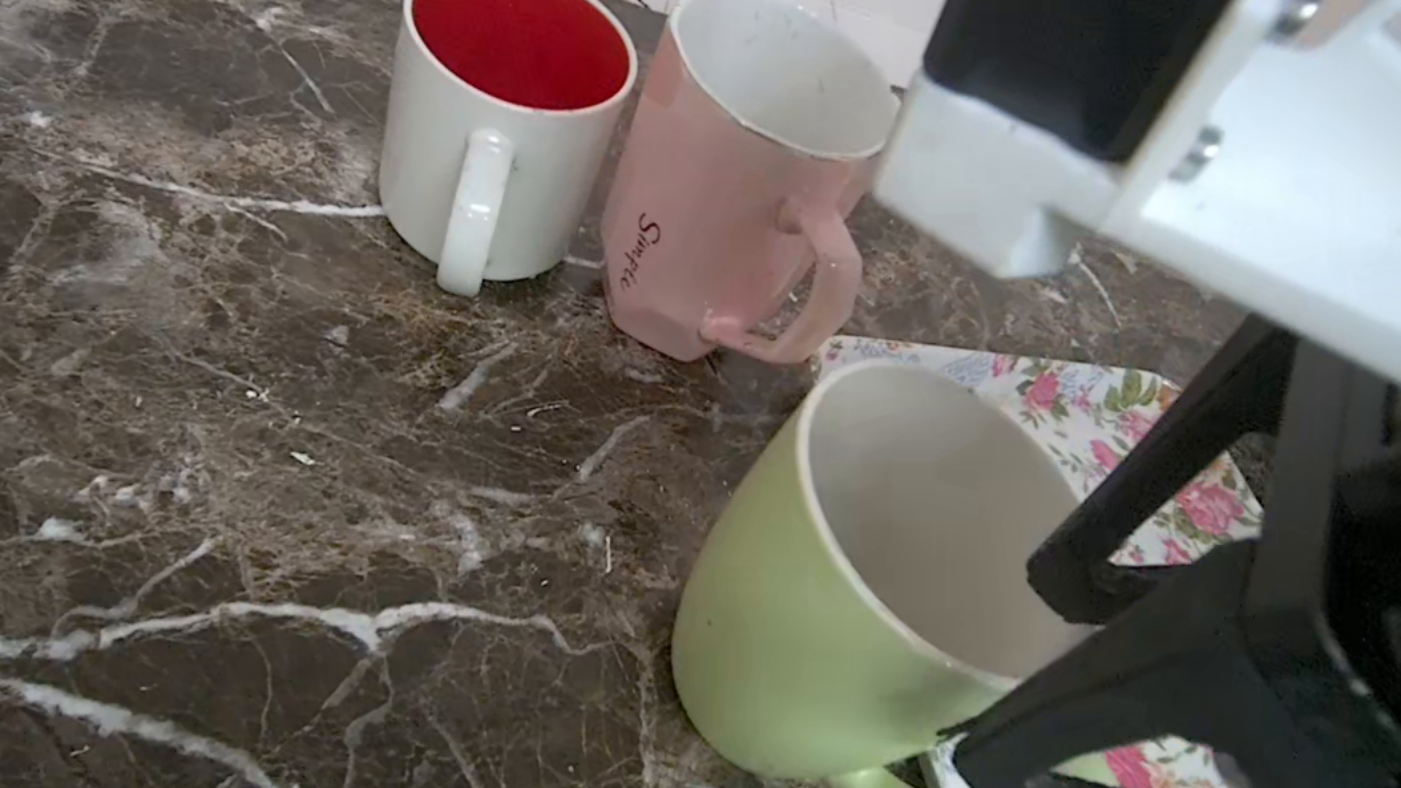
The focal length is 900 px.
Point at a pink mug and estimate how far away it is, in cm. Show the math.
Location: (727, 180)
Opposite edges: (623, 146), (851, 214)
Size in the image = sqrt((851 - 623)^2 + (214 - 146)^2) = 238 px
Physical size ≈ 7.7 cm
Distance from the camera = focal length * physical size / size in the image = 900 * 7.7 / 238 = 29.1 cm
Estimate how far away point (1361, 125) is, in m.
0.109
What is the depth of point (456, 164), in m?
0.302
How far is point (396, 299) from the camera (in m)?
0.333
